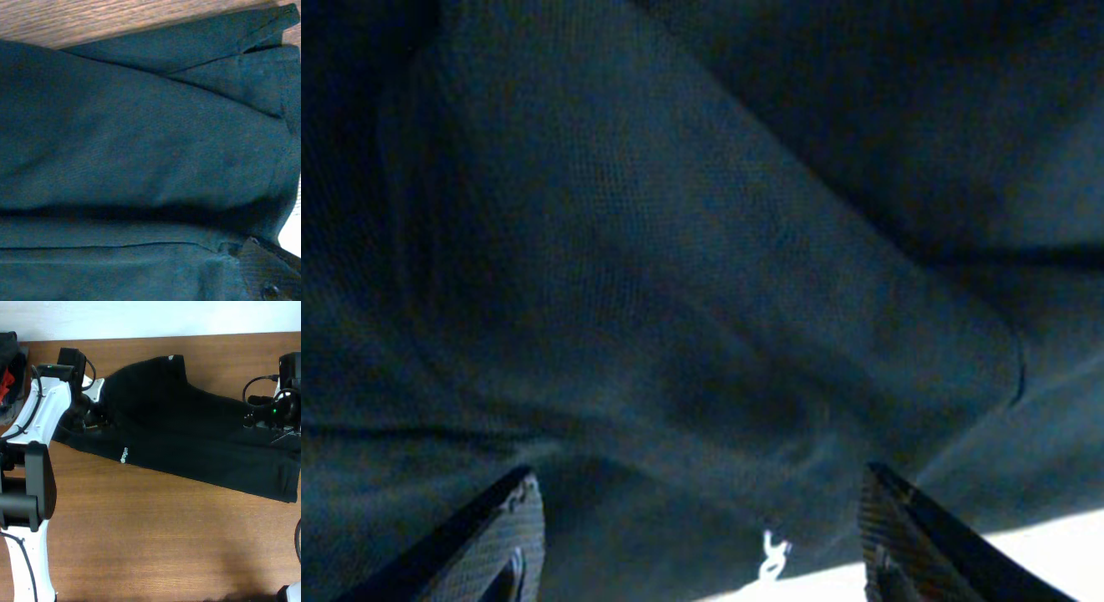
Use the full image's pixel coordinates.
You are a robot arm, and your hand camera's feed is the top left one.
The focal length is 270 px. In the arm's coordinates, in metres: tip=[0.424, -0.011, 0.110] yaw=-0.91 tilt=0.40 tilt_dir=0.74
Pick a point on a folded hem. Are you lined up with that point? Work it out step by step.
Folded hem: at (101, 235)
Going straight down, the gripper lands at: (121, 189)
Gap right in the picture ≈ -0.014 m
Gap up in the picture ≈ -0.034 m
Picture right, in the arm's axes = (cos(yaw), sin(yaw)) = (cos(-0.91), sin(-0.91)) = (0.614, -0.790)
Picture up, in the arm's axes = (-sin(yaw), cos(yaw)) = (0.790, 0.614)
Move = gap right × picture right + gap up × picture up = -0.014 × (0.614, -0.790) + (-0.034) × (0.790, 0.614) = (-0.035, -0.010) m
Goal = tip + move = (0.424, -0.011) + (-0.035, -0.010) = (0.389, -0.021) m
Distance to move = √((-0.035)² + (-0.010)²) = 0.036 m
Lined up (within 0.02 m)? 0.036 ≥ 0.02, so no
